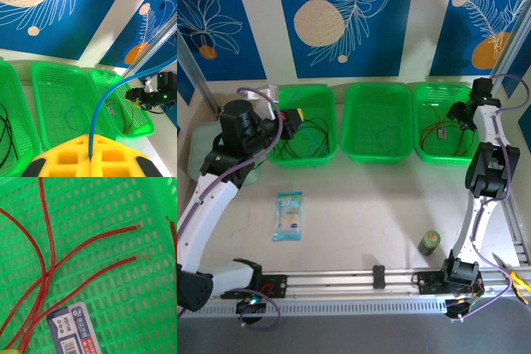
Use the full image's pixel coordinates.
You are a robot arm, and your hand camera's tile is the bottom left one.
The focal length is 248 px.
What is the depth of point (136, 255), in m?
0.187
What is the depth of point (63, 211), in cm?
20.4
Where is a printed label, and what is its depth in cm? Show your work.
Position in the image: (77, 338)
Endpoints: (55, 348), (94, 335)
Apparent size = √((94 − 55)² + (348 − 335)²) = 41 px
Actual size ≈ 3.3 cm
Distance from the camera = focal length × actual size / apparent size = 248 × 3.3 / 41 = 20.0 cm
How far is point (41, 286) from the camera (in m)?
0.199
